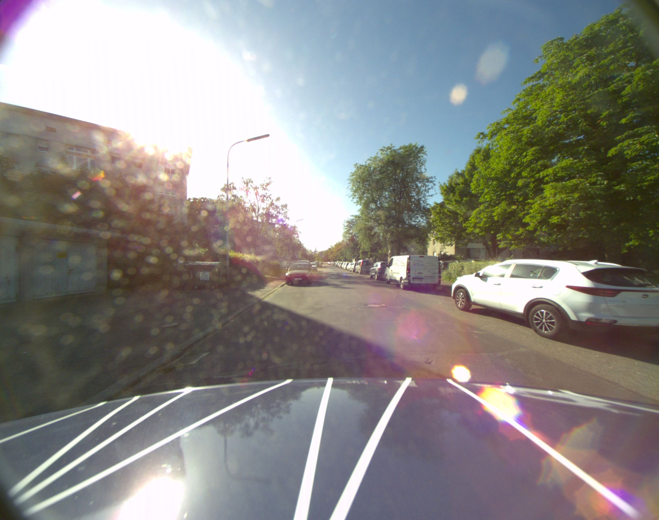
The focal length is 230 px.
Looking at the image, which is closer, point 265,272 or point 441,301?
point 441,301

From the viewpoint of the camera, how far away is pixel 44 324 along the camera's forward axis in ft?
19.7

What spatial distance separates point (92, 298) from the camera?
9854mm

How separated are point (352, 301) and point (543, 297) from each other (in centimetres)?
604

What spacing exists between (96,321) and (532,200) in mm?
15778

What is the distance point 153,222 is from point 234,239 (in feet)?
114

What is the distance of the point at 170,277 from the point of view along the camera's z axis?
13.2m

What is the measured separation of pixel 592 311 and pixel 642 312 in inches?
27.2

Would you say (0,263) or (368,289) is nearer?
(0,263)

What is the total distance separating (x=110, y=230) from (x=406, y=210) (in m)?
32.4

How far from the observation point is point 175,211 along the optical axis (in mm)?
29373

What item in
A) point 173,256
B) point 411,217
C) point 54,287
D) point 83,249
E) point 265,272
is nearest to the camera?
point 54,287

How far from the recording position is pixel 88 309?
7866 millimetres

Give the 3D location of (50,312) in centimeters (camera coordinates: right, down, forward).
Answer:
(-887, 158, 732)

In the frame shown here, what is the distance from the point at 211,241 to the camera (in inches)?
1990

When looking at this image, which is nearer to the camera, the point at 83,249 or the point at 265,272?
the point at 83,249

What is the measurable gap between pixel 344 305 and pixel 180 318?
17.5ft

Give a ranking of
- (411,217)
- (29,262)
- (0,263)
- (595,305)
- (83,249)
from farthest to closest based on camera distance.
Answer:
1. (411,217)
2. (83,249)
3. (29,262)
4. (0,263)
5. (595,305)

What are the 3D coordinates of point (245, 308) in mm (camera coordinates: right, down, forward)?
(-3090, 1669, 8435)

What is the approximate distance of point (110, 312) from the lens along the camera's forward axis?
726 centimetres

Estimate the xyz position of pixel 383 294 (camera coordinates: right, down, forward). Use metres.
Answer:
(2.73, 1.64, 12.01)

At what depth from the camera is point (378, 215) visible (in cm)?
4401

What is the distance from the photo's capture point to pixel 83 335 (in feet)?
16.9
